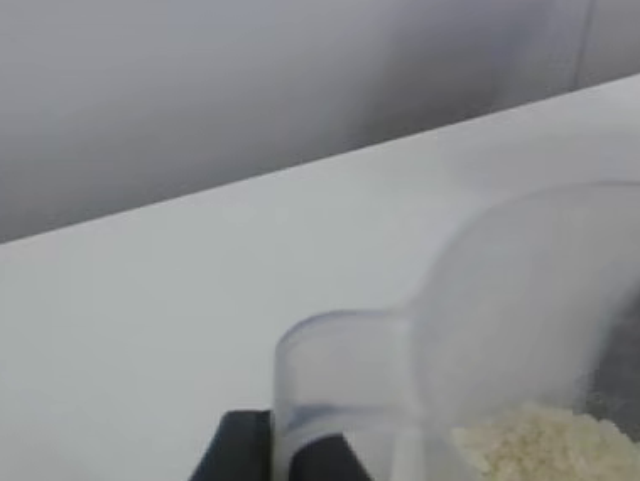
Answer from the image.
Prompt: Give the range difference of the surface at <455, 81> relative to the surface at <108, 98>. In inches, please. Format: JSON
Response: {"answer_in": 3.1}

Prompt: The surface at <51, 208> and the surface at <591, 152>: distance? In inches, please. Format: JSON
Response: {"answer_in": 11.9}

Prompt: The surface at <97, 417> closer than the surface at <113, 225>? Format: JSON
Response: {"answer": true}

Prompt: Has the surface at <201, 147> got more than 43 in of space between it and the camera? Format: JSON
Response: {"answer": false}

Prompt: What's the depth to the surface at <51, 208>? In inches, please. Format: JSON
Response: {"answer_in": 19.8}

